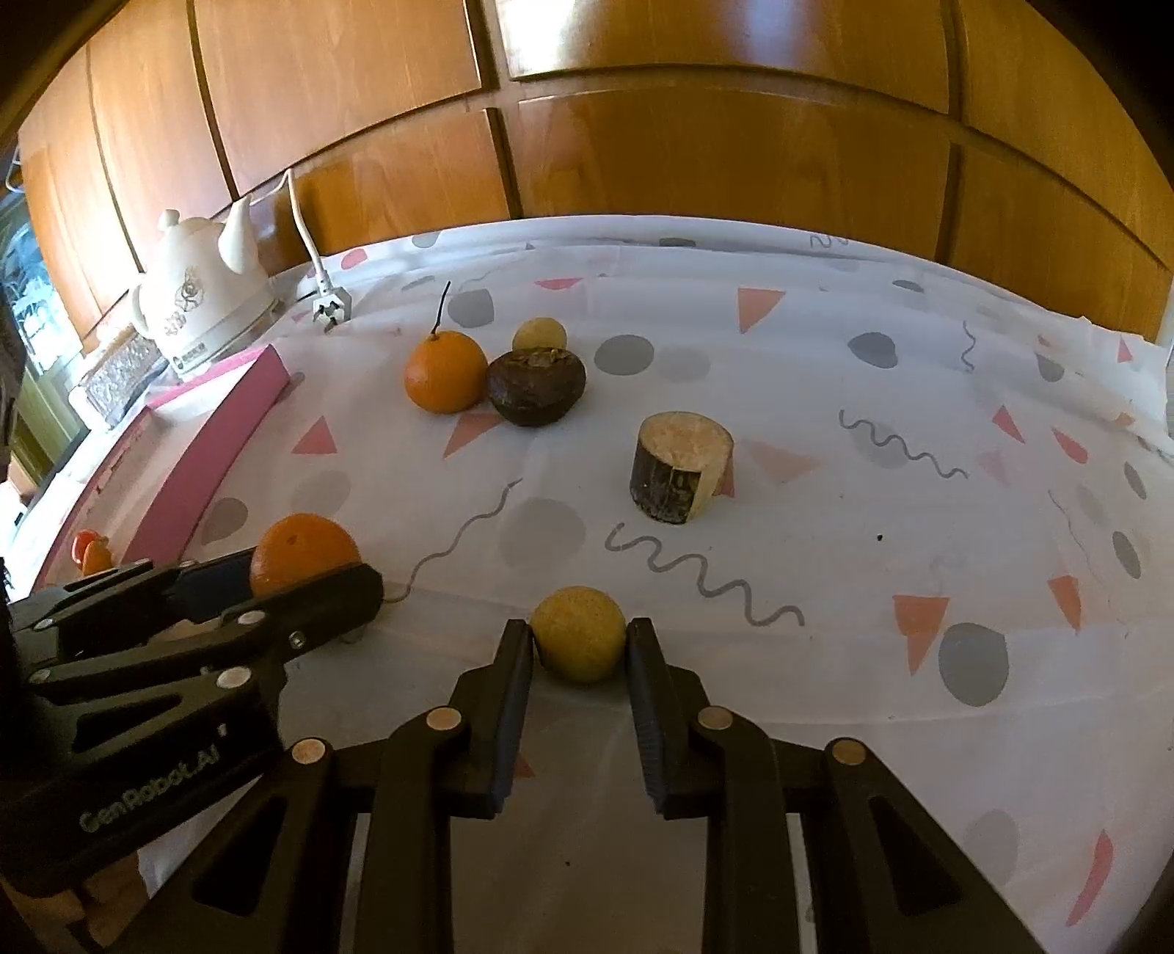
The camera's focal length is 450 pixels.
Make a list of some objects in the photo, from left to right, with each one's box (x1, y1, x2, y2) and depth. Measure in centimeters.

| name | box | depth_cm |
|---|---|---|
| white power plug | [285, 167, 352, 332] | 30.1 |
| wooden log piece | [630, 412, 734, 524] | 13.7 |

